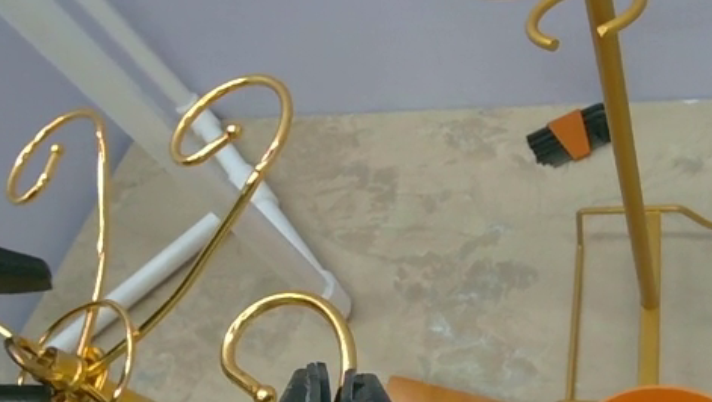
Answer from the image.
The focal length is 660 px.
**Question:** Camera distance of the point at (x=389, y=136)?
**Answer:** About 0.69 m.

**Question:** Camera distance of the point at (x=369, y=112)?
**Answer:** About 0.73 m.

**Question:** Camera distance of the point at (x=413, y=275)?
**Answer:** About 0.58 m.

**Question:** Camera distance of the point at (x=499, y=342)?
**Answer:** About 0.51 m.

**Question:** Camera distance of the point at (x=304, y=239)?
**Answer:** About 0.66 m.

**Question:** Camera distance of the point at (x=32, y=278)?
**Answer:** About 0.23 m.

